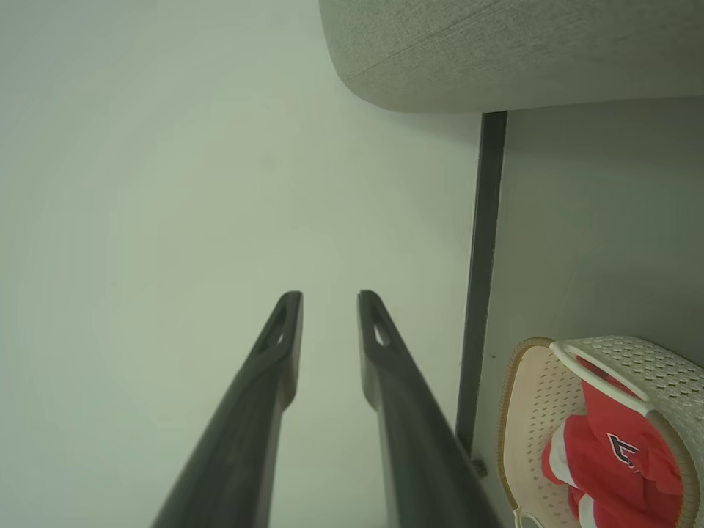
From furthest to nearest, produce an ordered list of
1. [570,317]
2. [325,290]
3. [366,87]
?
1. [325,290]
2. [570,317]
3. [366,87]

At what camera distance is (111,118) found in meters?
0.479

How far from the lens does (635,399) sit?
1.041 feet

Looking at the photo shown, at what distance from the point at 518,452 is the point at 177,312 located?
58.5cm

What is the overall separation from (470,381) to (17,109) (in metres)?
0.912

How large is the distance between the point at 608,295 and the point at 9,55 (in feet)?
2.732

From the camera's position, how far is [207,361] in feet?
2.045

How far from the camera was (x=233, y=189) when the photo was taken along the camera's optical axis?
1.805 ft

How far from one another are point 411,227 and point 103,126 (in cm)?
48.9

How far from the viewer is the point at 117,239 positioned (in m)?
0.525

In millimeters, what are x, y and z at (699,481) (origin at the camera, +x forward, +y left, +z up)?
(262, -284, -176)

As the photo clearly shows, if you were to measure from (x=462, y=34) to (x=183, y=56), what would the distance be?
0.413 m

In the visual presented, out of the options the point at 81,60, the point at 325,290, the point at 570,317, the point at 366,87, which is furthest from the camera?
the point at 325,290

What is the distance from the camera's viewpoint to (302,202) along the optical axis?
1.913ft

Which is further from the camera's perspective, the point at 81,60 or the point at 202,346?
the point at 202,346

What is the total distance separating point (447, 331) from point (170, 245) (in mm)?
546

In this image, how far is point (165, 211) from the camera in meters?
0.533

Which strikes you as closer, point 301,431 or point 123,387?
point 123,387

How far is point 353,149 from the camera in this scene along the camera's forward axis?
1.899 ft

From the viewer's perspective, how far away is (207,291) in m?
0.586

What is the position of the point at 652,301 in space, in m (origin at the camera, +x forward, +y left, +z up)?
(0.425, -0.367, -0.046)

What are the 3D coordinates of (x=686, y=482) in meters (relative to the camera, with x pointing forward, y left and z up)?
(0.262, -0.272, -0.176)

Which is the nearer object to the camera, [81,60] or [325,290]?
[81,60]
